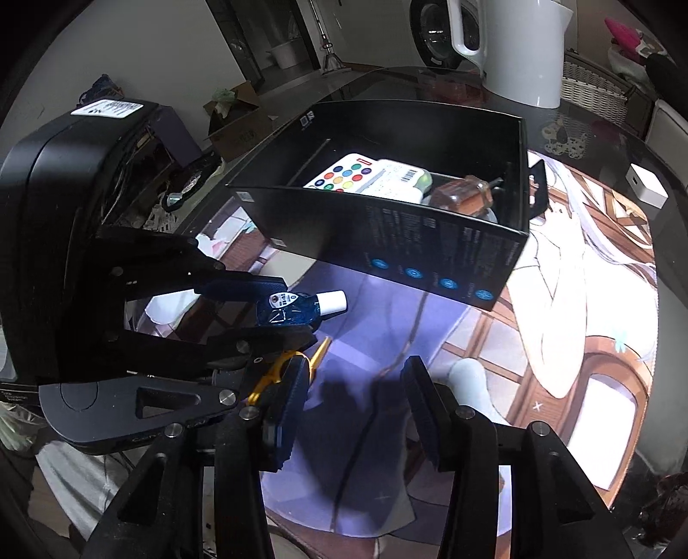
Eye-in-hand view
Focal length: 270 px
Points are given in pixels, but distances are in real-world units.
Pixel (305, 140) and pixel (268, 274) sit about 121 millimeters from each other.
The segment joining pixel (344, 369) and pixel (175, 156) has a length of 1608 millimeters.
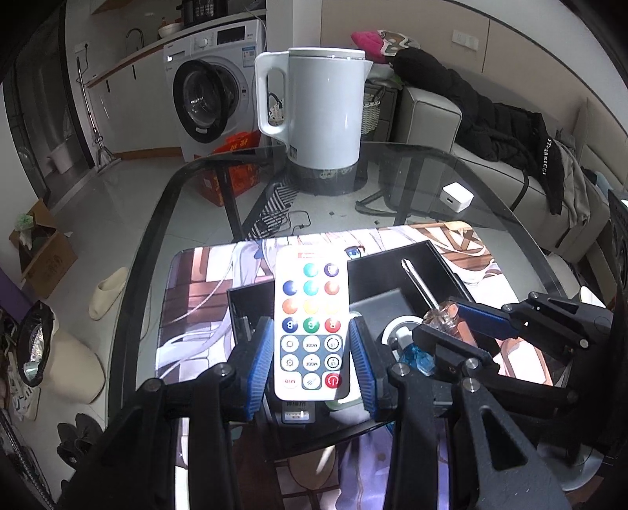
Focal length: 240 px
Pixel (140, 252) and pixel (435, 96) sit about 1086 millimeters from each other.
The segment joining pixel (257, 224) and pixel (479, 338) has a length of 292 millimeters.
